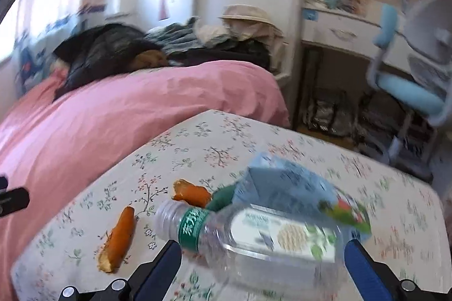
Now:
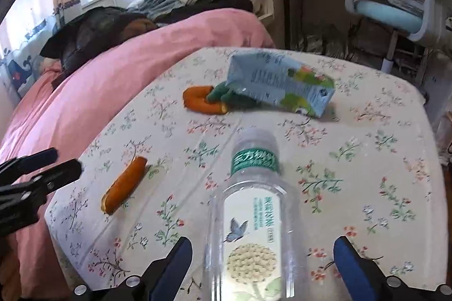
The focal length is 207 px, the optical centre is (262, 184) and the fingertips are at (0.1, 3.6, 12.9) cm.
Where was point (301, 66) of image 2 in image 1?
[337, 197]
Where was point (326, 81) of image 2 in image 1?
[363, 221]
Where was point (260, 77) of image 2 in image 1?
[279, 201]
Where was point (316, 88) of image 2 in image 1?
[348, 229]
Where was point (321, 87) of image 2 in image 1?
[354, 228]
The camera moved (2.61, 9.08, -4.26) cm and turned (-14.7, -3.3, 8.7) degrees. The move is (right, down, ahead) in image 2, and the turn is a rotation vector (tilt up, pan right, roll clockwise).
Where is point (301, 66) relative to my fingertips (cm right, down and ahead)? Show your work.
Match in image 1: (337, 197)
Lens distortion: too large to triangulate
Depth ≈ 19.8 cm
Right of the camera ≈ 4.3 cm
Down from the camera ≈ -13.1 cm
From the fingertips = (right, down, depth) - fingertips = (4.3, -13.1, 19.8) - (0.1, 3.6, 12.9) = (4.2, -16.7, 6.9) cm
Would closing now pinch that exact spot? no
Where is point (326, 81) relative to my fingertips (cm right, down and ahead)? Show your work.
Match in image 1: (363, 221)
Lens distortion: too large to triangulate
Depth ≈ 19.8 cm
Right of the camera ≈ 7.1 cm
Down from the camera ≈ -11.3 cm
From the fingertips = (right, down, depth) - fingertips = (7.1, -11.3, 19.8) - (0.1, 3.6, 12.9) = (7.0, -14.9, 6.9) cm
Would closing now pinch that exact spot? no
